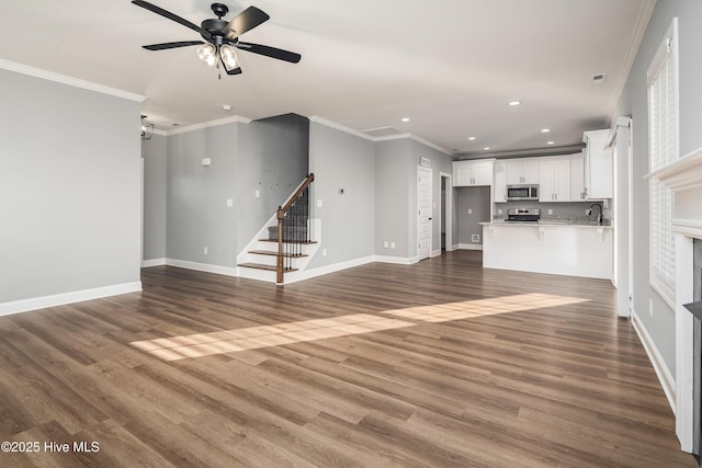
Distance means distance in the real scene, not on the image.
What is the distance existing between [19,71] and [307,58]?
322 centimetres

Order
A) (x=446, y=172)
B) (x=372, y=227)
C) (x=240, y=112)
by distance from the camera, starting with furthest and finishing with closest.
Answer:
1. (x=446, y=172)
2. (x=372, y=227)
3. (x=240, y=112)

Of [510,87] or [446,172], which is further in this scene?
[446,172]

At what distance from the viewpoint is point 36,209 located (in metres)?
4.11

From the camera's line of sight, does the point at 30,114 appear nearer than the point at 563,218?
Yes

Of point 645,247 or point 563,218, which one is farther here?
point 563,218

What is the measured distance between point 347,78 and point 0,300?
457 cm

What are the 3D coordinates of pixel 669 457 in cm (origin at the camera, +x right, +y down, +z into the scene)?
(144, 101, 164)

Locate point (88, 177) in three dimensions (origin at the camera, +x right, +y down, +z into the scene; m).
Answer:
(-3.31, -0.72, 4.54)

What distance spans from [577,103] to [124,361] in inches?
252

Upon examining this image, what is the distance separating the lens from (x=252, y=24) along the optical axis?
2.69 metres

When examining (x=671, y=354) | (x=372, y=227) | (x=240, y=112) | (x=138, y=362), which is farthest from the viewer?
(x=372, y=227)

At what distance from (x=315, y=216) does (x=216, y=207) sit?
1821 mm

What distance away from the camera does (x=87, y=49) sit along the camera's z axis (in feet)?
11.9

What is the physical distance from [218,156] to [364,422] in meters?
5.75

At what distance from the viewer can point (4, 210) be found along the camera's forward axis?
153 inches

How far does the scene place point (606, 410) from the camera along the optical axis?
2033 millimetres

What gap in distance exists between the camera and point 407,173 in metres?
7.58

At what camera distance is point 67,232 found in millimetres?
4363

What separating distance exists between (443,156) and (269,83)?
19.5ft

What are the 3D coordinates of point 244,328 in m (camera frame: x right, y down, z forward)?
(-1.04, 0.92, 3.51)

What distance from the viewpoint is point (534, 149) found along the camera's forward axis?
30.3ft

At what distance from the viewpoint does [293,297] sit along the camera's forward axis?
188 inches
